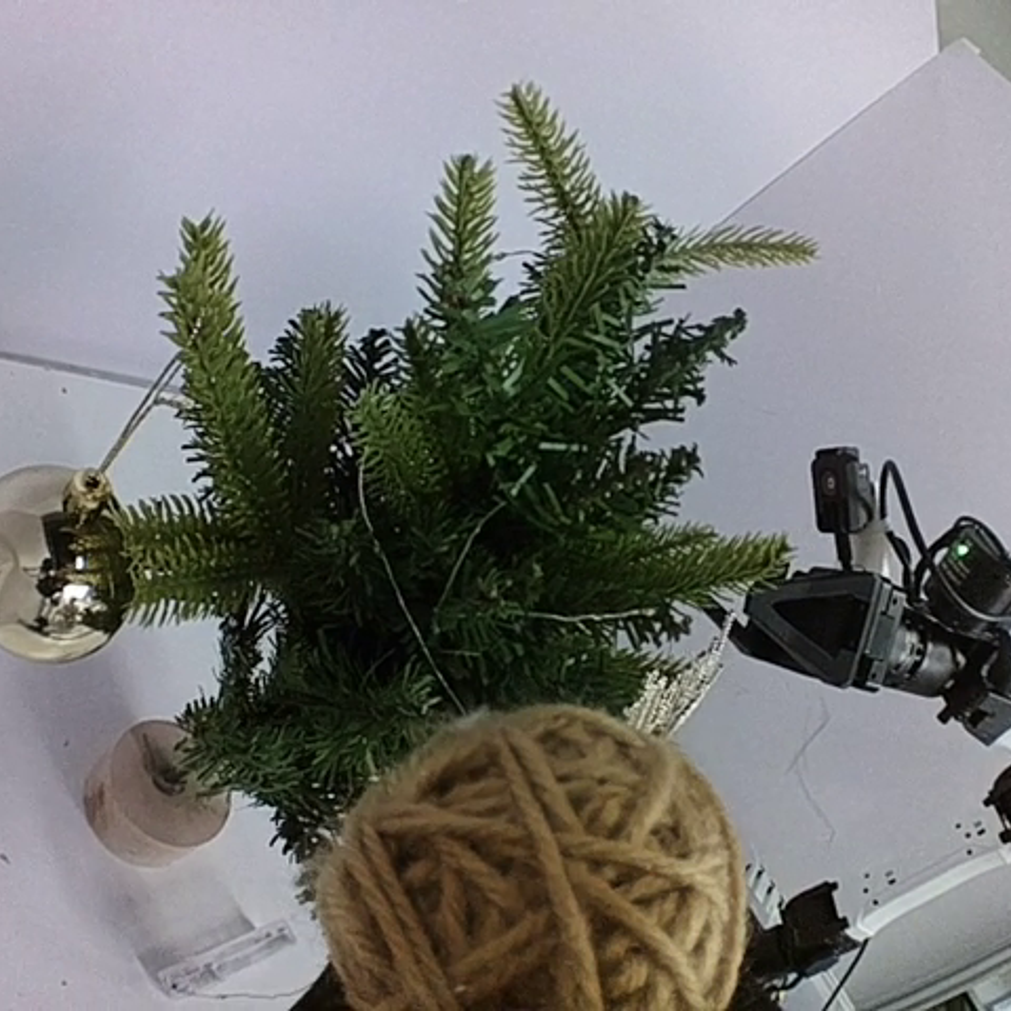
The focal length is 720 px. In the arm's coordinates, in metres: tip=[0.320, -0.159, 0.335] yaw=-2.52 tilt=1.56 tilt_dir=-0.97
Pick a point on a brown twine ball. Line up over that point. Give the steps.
Brown twine ball: pixel (483, 894)
Where the gripper would land: below the image
Error right in the image ~ -0.027 m
Error up in the image ~ -0.025 m (measured parallel to the ground, though from here the point appears above the landing spot)
Image right, in the arm's axes = (cos(yaw), sin(yaw)) = (cos(-2.52), sin(-2.52)) = (-0.813, -0.582)
Image up, in the arm's axes = (-sin(yaw), cos(yaw)) = (0.582, -0.813)
Move = error right * image right + error up * image up = -0.027 * (-0.813, -0.582) + (-0.025) * (0.582, -0.813) = (0.007, 0.036) m
New position = tip + move = (0.320, -0.159) + (0.007, 0.036) = (0.327, -0.123) m
Length of the move = sqrt(0.007**2 + 0.036**2) = 0.037 m
Lined up before moving (within 0.02 m)? 0.037 >= 0.02, so no
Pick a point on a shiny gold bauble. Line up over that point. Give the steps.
Shiny gold bauble: pixel (43, 580)
Where the gripper would land: below the image
Error right in the image ~ -0.088 m
Error up in the image ~ 0.071 m
Image right, in the arm's axes = (cos(yaw), sin(yaw)) = (cos(-2.52), sin(-2.52)) = (-0.813, -0.582)
Image up, in the arm's axes = (-sin(yaw), cos(yaw)) = (0.582, -0.813)
Move = error right * image right + error up * image up = -0.088 * (-0.813, -0.582) + 0.071 * (0.582, -0.813) = (0.113, -0.007) m
New position = tip + move = (0.320, -0.159) + (0.113, -0.007) = (0.433, -0.166) m
Length of the move = sqrt(0.113**2 + (-0.007)**2) = 0.113 m
Lined up before moving (within 0.02 m)? 0.113 >= 0.02, so no
